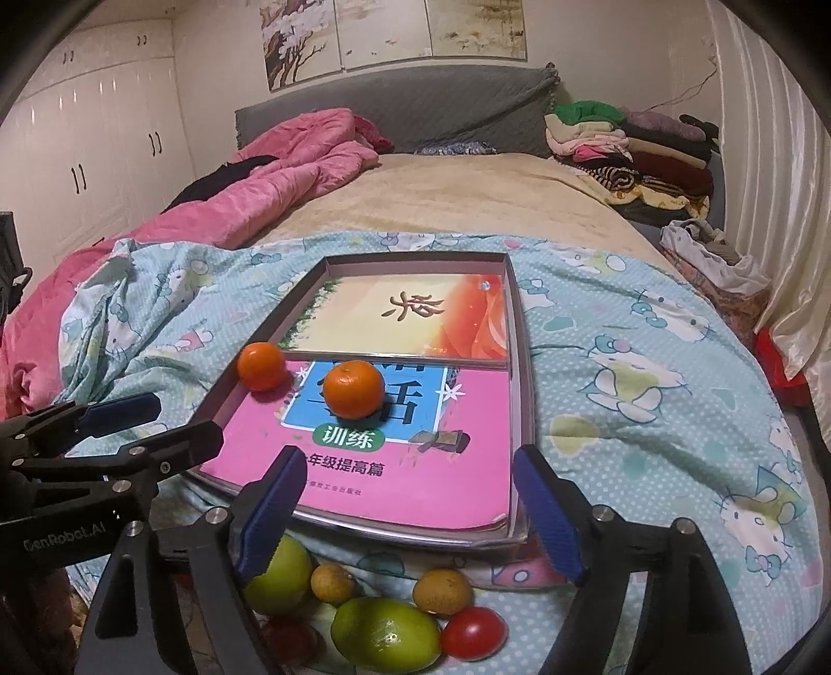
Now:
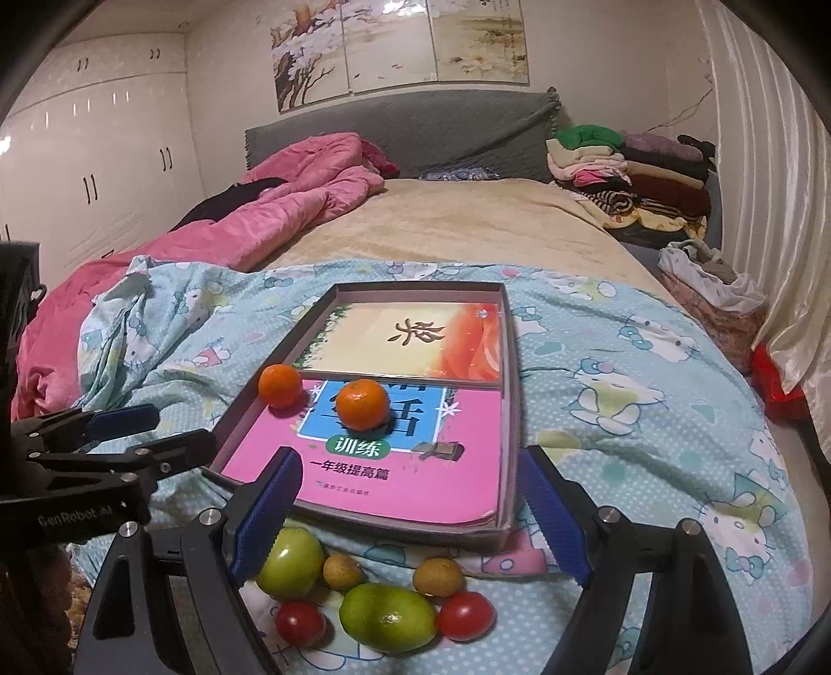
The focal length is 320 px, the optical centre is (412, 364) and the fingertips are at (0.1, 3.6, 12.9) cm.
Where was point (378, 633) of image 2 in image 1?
[374, 654]
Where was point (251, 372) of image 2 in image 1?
[232, 355]
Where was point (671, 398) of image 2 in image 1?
[691, 381]
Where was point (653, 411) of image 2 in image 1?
[675, 396]
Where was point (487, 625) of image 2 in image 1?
[499, 643]
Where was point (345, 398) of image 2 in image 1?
[334, 381]
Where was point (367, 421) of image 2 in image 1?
[359, 408]
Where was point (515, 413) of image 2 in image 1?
[526, 396]
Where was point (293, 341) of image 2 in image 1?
[279, 319]
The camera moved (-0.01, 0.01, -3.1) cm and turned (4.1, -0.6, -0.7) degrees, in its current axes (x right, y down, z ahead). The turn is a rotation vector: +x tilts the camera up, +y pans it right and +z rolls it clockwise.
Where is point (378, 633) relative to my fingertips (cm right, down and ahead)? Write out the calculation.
In image 1: (374, 654)
Lens distortion: too large to triangulate
Depth by eye ≈ 11.8 cm
Right of the camera ≈ -1.7 cm
Down from the camera ≈ 13.6 cm
From the fingertips = (right, down, depth) - fingertips = (-1.7, 13.6, 11.8) - (0.1, 3.6, 12.9) = (-1.8, 10.0, -1.1) cm
Between the fingers? no
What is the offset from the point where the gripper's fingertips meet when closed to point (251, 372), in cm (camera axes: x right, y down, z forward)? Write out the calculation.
In image 1: (232, 355)
Lens distortion: too large to triangulate
Depth by eye ≈ 30.3 cm
Right of the camera ≈ -16.8 cm
Down from the camera ≈ 0.9 cm
From the fingertips = (right, down, depth) - fingertips = (-16.8, 0.9, 30.3) - (0.1, 3.6, 12.9) = (-16.9, -2.7, 17.4) cm
Between the fingers? no
